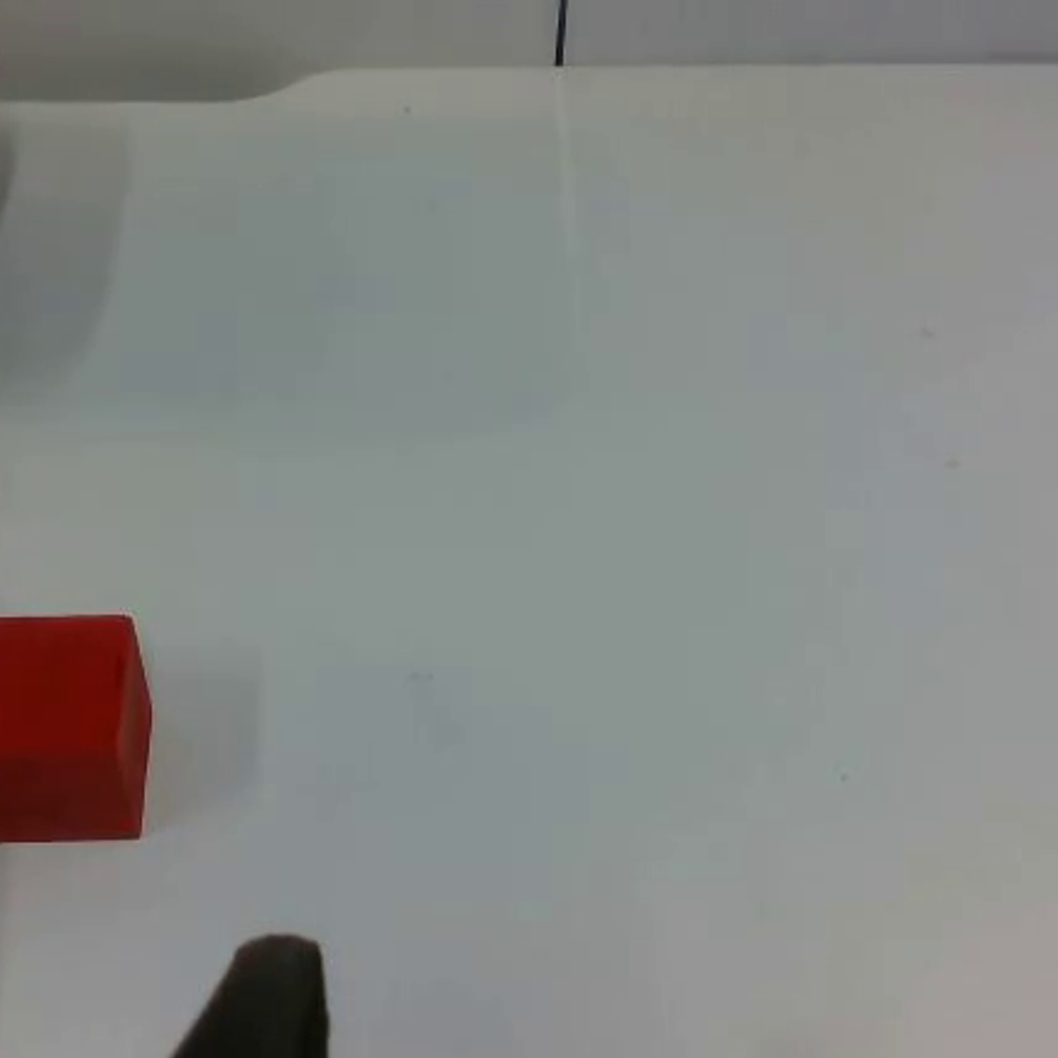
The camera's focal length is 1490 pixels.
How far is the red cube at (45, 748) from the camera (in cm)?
44.1
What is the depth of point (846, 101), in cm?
69.9
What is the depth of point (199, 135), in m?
0.688
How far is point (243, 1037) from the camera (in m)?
0.093
